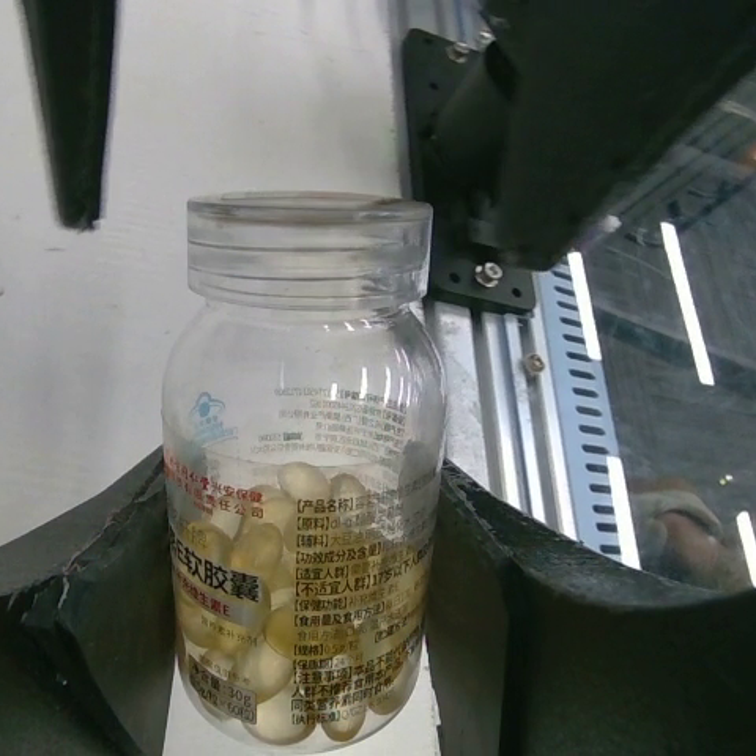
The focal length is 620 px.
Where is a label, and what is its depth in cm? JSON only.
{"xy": [237, 701], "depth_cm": 10.4}
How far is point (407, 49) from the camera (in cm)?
38.4
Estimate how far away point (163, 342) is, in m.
0.26
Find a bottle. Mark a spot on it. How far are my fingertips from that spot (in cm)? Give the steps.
Where the fingertips would meet: pixel (303, 459), depth ≈ 14.9 cm
Bottle: pixel (304, 397), depth ≈ 9.0 cm
Ahead = object depth − fingertip depth = 9.0 − 14.9 = -5.9 cm
Right of the fingertips ≈ 0.0 cm
Down from the fingertips ≈ -1.6 cm
Distance = √(ahead² + right² + down²) = √((-5.9)² + 0.0² + (-1.6)²) = 6.1 cm
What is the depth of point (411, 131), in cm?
35.9
